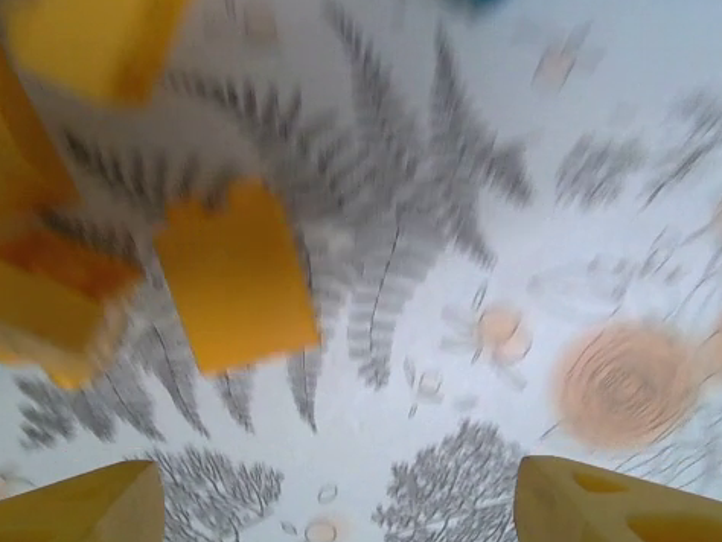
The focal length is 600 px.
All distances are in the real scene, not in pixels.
**Please estimate how far the point at (643, 475) lies from the point at (421, 465). Spell it out.**
seven centimetres

**is the point at (105, 113) closer than 8 centimetres to the camera**
no

**What depth does the camera see the point at (154, 154) at? Spell it out.**
fifteen centimetres

**I'm wondering how far the point at (544, 509) is from the point at (154, 154). Spell it out.**
twelve centimetres

**So how far is the point at (105, 113) from the point at (279, 372)? Spell it out.**
eight centimetres

**Tell me if the point at (544, 509) is beyond 6.7 centimetres from the camera.**
yes

**Is the point at (279, 372) at less than 30 centimetres from the camera?**
yes

**Taking the point at (98, 506) as the reference, how far behind it is the point at (643, 475) in depth? Spell it out.**
eleven centimetres

